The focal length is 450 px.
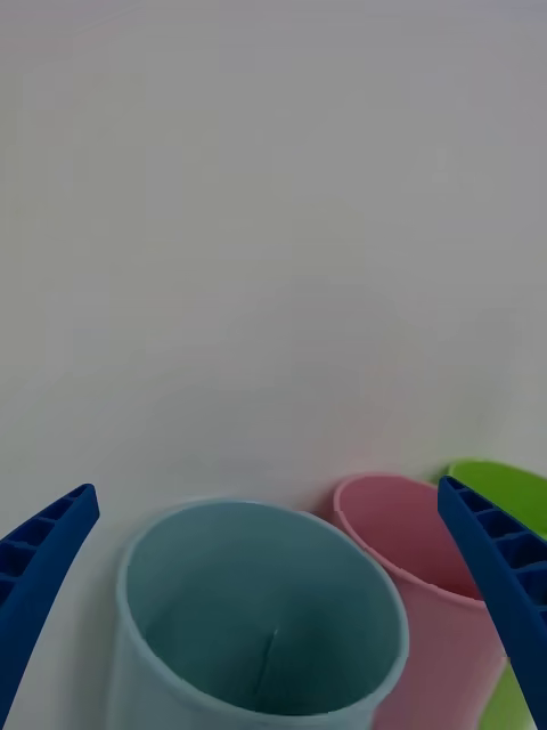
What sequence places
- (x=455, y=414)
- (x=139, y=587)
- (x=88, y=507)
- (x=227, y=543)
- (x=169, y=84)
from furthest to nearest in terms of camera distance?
1. (x=455, y=414)
2. (x=227, y=543)
3. (x=139, y=587)
4. (x=169, y=84)
5. (x=88, y=507)

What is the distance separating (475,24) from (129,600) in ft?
1.503

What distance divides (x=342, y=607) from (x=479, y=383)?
0.288 meters

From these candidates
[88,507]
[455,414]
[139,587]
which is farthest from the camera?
[455,414]

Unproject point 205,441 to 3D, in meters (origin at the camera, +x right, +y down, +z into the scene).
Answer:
(-0.045, 0.051, 0.306)

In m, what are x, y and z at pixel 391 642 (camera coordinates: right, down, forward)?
(0.066, 0.152, 0.245)

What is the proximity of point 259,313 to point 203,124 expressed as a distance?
115 mm

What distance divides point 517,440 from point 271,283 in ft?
1.468

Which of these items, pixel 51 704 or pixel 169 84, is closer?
pixel 169 84

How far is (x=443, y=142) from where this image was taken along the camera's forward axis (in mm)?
346

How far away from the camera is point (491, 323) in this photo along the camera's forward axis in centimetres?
45.7

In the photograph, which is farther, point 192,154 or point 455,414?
point 455,414

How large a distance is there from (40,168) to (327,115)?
0.176m

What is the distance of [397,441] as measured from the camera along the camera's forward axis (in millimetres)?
429

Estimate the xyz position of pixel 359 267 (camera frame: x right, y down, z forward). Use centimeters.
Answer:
(6.6, -7.5, 33.6)

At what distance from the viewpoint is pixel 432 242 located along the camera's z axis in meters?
0.371

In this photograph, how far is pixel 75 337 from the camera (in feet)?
0.786

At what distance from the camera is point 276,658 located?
33.6cm

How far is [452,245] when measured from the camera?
387 millimetres

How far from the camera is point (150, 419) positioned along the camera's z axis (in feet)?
0.913

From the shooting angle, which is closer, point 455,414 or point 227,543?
point 227,543

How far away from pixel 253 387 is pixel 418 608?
0.587 feet

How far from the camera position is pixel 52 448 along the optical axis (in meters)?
0.250
